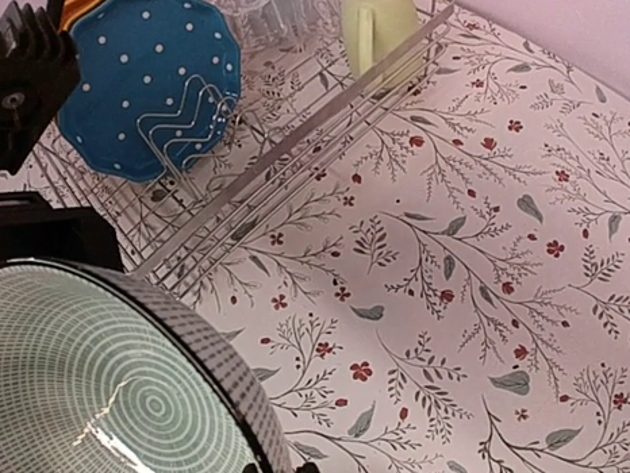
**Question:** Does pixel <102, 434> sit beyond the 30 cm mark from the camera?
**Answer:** Nope

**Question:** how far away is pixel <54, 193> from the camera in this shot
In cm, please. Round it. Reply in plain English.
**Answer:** Pixel <54, 193> appears at a camera distance of 51 cm.

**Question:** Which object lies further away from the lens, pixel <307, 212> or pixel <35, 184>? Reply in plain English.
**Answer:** Given pixel <307, 212> and pixel <35, 184>, the farther one from the lens is pixel <35, 184>.

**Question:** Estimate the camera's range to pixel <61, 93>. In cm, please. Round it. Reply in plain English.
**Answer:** From the lens, pixel <61, 93> is about 12 cm away.

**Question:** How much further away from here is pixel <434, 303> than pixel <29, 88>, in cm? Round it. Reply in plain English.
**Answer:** Pixel <434, 303> sits deeper in the scene than pixel <29, 88>, by 26 cm.

